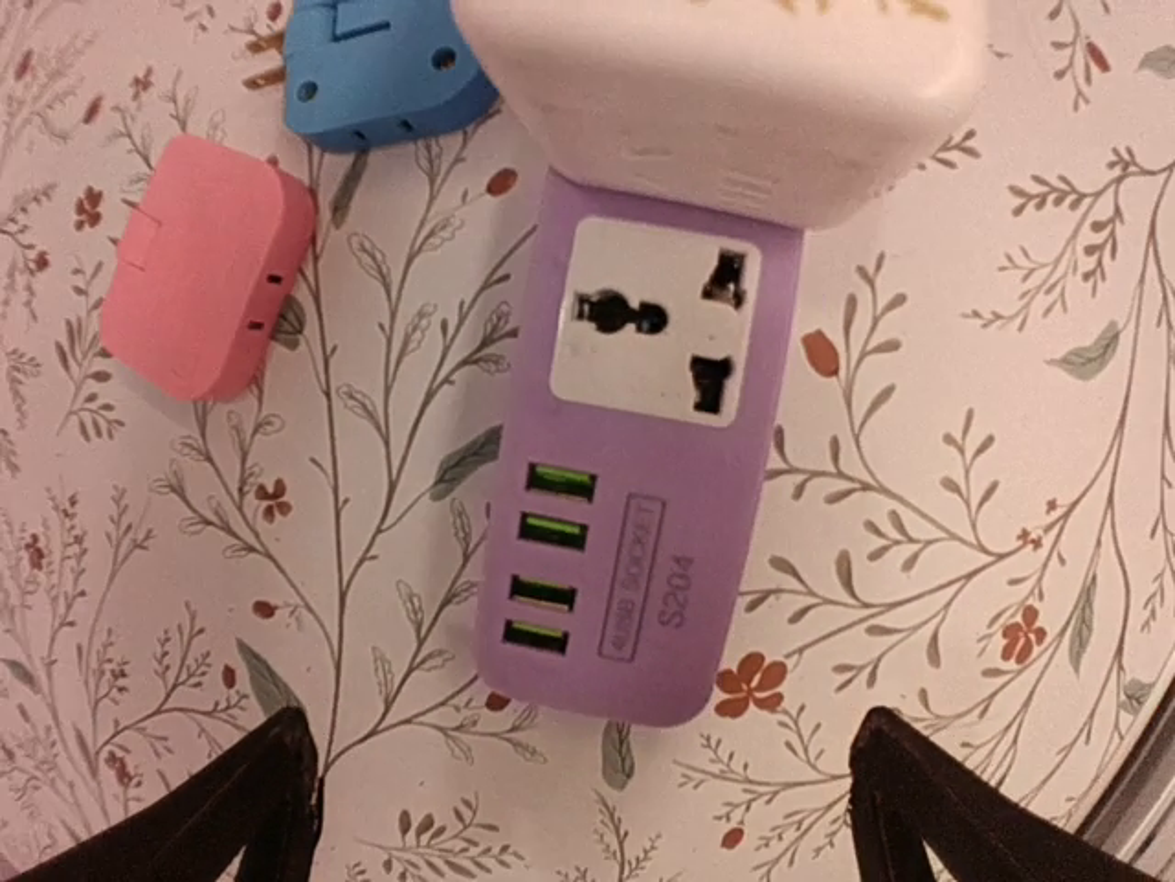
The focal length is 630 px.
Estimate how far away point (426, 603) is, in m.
0.15
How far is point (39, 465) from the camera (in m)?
0.17
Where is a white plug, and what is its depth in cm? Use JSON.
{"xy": [781, 111], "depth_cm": 5.6}
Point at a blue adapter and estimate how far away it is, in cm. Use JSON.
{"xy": [380, 72], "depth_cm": 12.6}
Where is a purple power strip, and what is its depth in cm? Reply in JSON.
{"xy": [630, 653], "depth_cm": 11.5}
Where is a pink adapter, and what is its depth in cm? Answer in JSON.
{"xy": [213, 243], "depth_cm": 13.4}
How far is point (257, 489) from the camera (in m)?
0.15
